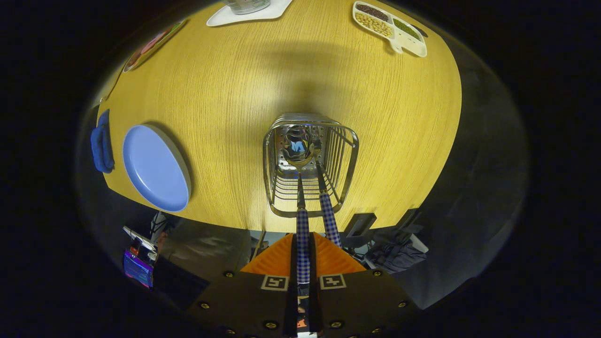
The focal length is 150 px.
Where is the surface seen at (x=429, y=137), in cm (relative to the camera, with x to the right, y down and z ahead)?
(24.9, -8.6, 22.1)

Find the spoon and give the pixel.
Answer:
(300,188)

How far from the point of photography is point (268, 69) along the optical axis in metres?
0.151

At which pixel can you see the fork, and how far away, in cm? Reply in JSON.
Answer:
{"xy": [327, 206], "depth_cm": 14.1}

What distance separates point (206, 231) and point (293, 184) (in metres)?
0.409

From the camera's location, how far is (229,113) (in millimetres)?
180

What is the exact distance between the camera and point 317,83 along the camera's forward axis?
0.168 m

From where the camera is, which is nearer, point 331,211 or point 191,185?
point 331,211

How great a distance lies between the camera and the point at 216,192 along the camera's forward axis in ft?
0.830

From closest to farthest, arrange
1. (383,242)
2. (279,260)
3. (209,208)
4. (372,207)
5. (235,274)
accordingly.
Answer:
1. (235,274)
2. (279,260)
3. (209,208)
4. (372,207)
5. (383,242)

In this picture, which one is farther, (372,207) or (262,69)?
(372,207)

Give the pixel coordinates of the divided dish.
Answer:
(389,28)

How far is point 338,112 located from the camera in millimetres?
193

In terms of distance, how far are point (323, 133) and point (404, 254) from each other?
0.825 meters

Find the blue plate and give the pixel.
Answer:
[155,166]

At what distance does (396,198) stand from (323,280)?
312mm

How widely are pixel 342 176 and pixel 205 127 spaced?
0.238 m

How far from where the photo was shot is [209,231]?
42.3 cm

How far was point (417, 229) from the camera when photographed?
1.718 ft

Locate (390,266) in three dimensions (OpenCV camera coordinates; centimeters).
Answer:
(45.4, 55.5, 57.5)

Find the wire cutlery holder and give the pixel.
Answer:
(348, 162)

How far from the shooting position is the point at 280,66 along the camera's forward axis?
0.150 metres
